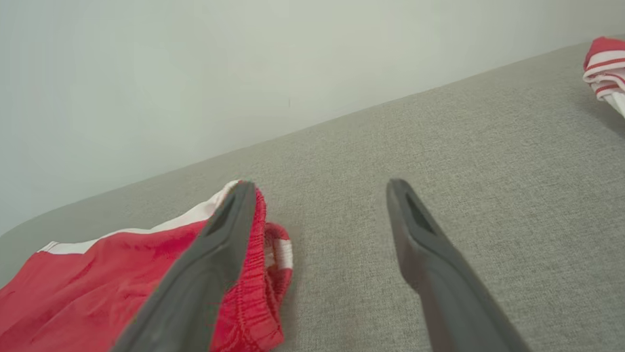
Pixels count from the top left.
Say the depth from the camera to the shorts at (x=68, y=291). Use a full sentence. From where the picture was taken, the shorts at (x=68, y=291) is about 29.3 cm away.
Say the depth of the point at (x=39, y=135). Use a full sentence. From where the picture was taken, the point at (x=39, y=135) is about 67.9 cm away.
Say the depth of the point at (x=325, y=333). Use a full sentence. From where the picture was taken, the point at (x=325, y=333) is about 18.5 cm away.
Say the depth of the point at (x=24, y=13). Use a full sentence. From where the picture was taken, the point at (x=24, y=13) is about 57.0 cm away.
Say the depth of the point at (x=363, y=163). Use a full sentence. From where the picture was taken, the point at (x=363, y=163) is about 30.7 cm away.
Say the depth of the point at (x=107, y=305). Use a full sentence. From where the picture was taken, the point at (x=107, y=305) is about 25.8 cm away.
